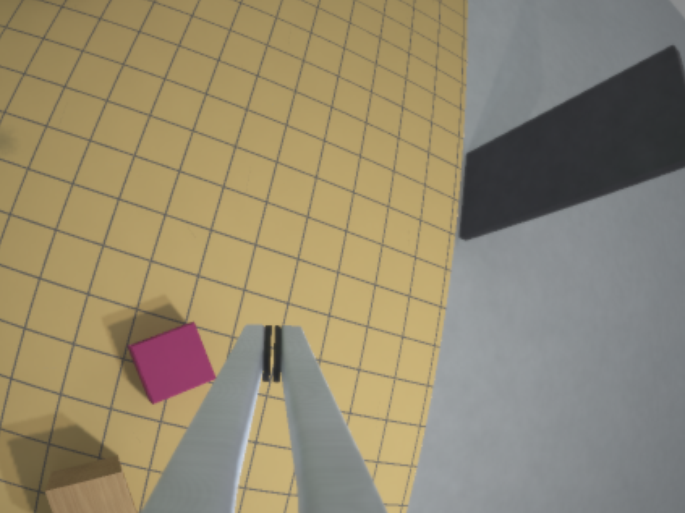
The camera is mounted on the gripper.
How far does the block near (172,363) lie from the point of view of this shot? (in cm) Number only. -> 33.7
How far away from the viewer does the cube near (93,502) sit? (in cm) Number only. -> 26.9
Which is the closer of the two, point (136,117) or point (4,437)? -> point (4,437)
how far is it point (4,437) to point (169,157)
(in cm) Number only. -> 26.6
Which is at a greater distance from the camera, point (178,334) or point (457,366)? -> point (457,366)
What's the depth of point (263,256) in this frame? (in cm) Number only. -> 41.8
